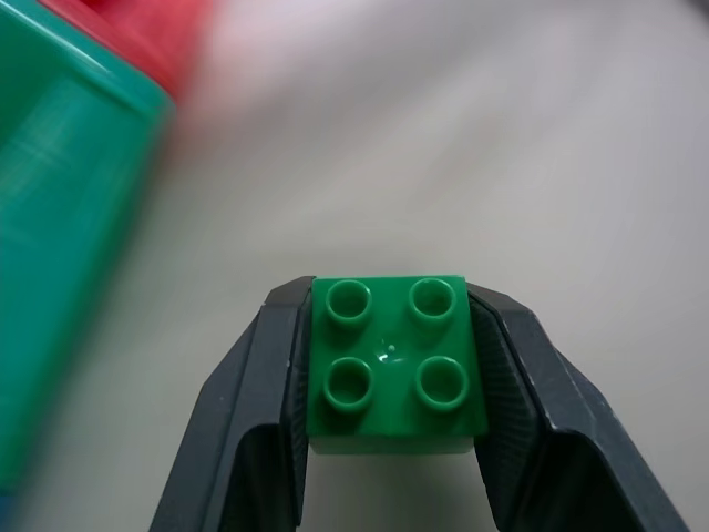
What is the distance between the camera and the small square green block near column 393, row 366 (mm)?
Approx. 77 mm
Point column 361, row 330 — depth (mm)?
Approx. 81 mm
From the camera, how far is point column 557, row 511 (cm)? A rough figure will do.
Approx. 6 cm
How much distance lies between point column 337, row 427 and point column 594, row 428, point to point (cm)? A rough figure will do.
Approx. 4 cm
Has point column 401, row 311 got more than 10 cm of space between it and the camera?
No
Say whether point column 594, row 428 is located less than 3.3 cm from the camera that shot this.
No
